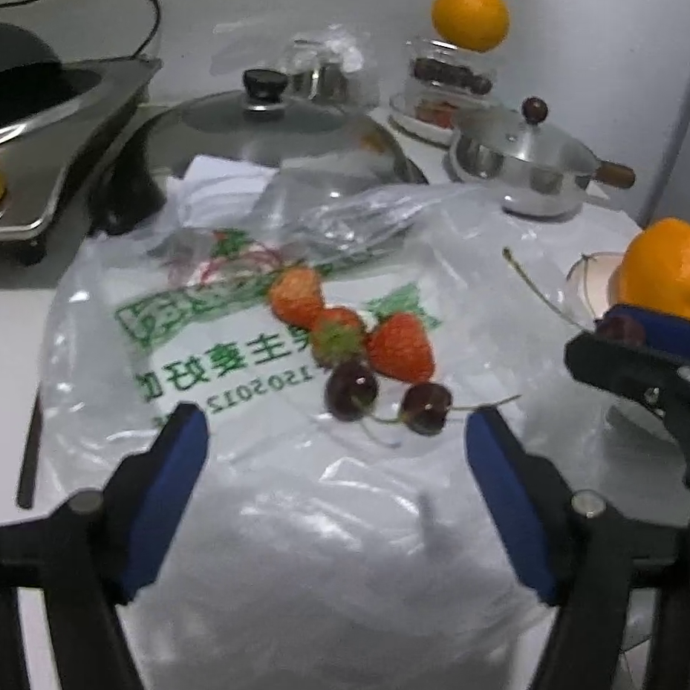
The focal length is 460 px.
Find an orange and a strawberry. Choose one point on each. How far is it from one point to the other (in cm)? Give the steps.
Orange: pixel (469, 16), depth ≈ 43.9 cm
Strawberry: pixel (399, 348), depth ≈ 23.7 cm
Difference in the image plane ≈ 37.4 cm
Depth difference = 43.9 - 23.7 = 20.2 cm
Total distance = sqrt(difference in the image plane^2 + depth difference^2) = sqrt(37.4^2 + 20.2^2) = 42.5 cm
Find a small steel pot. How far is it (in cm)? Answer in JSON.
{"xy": [544, 171], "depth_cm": 37.5}
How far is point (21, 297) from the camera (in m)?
0.27
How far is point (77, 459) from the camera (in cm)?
13.4
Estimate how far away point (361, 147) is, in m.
0.37
